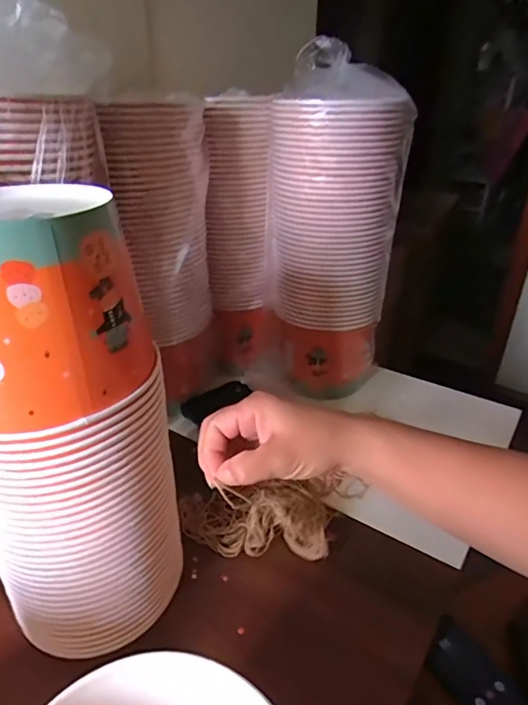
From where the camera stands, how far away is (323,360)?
2.489 feet

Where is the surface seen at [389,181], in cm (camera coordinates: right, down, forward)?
(16.8, -22.8, 64.4)

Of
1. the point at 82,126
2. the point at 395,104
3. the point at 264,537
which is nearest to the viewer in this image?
the point at 82,126

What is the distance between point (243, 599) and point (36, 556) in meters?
0.20

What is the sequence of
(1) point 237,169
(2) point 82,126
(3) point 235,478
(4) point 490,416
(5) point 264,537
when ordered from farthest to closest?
(4) point 490,416 → (1) point 237,169 → (5) point 264,537 → (2) point 82,126 → (3) point 235,478

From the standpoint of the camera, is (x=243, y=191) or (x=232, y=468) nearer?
(x=232, y=468)

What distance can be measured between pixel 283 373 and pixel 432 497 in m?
0.45

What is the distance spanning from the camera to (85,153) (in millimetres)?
469

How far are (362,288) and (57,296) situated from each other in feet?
1.66

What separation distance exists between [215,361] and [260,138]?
1.166ft

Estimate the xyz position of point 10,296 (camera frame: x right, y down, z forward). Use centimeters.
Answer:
(-15.0, -3.3, 28.5)

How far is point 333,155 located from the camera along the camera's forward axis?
603mm

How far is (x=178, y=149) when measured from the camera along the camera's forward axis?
1.822ft

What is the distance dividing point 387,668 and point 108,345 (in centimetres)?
36.3

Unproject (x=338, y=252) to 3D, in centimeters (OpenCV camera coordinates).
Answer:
(10.7, -14.2, 68.8)

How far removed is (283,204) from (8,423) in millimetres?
484

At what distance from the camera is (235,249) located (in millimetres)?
736

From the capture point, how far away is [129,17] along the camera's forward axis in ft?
2.57

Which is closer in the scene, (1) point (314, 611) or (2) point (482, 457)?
(2) point (482, 457)

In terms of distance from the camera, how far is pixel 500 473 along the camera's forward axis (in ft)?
1.11

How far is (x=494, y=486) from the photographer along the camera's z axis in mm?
334

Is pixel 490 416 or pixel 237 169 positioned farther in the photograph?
pixel 490 416

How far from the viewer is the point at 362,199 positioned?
64.2 cm
